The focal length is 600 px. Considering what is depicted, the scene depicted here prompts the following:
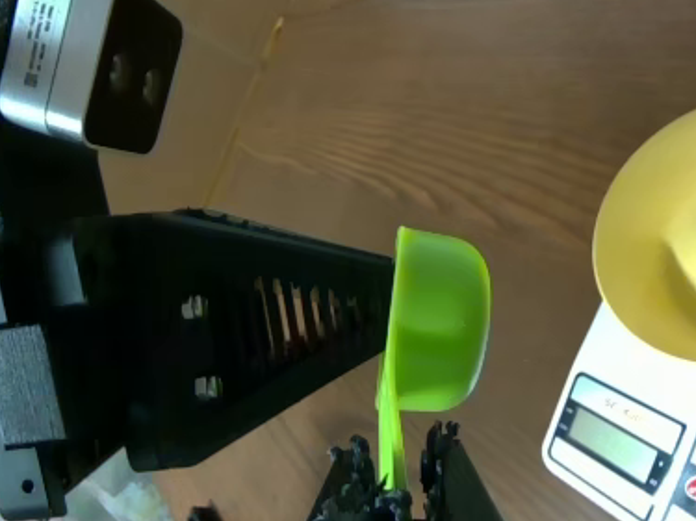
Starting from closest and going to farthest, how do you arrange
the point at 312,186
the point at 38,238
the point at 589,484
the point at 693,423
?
1. the point at 38,238
2. the point at 693,423
3. the point at 589,484
4. the point at 312,186

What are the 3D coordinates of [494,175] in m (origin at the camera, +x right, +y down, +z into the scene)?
(0.117, -0.068, 0.474)

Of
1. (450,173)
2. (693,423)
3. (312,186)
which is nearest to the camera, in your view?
(693,423)

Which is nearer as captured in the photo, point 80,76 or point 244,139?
point 80,76

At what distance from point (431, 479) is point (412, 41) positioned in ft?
1.990

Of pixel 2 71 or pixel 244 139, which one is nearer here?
pixel 2 71

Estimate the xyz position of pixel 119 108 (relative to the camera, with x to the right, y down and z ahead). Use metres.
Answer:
(-0.059, -0.040, 0.162)

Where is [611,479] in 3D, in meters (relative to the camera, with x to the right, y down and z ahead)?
(0.141, 0.117, 0.310)

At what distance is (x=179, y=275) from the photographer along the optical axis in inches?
6.00

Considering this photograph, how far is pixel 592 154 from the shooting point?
405 mm

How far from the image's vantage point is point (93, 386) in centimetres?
14.6

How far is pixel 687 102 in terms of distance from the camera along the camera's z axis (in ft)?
1.186

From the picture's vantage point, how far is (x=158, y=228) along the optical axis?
0.496ft

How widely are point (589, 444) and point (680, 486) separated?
0.053 m

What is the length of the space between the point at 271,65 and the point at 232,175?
17.5 cm

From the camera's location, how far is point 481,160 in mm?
491

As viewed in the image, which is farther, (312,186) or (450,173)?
(312,186)

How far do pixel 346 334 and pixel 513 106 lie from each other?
374 mm

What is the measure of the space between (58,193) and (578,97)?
37.2 cm

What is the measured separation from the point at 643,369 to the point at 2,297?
0.295m

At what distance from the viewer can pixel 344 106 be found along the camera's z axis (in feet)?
2.298

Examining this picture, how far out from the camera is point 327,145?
70.4 centimetres

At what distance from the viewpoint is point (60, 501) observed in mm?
136
